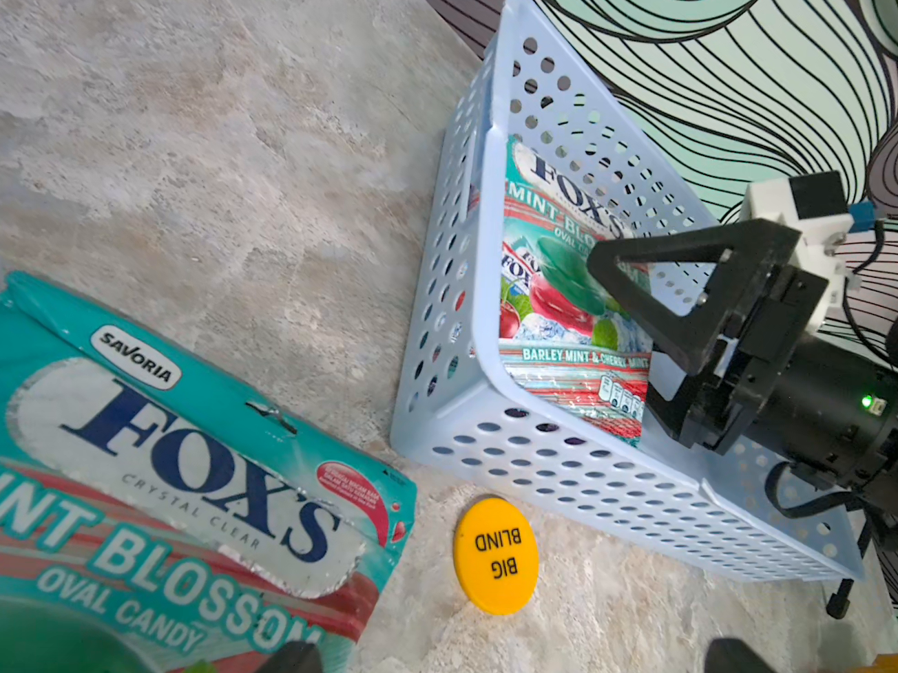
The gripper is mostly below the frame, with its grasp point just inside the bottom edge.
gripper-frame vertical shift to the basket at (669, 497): 49 millimetres down
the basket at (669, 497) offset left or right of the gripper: 74 millimetres right
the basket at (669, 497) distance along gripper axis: 113 millimetres
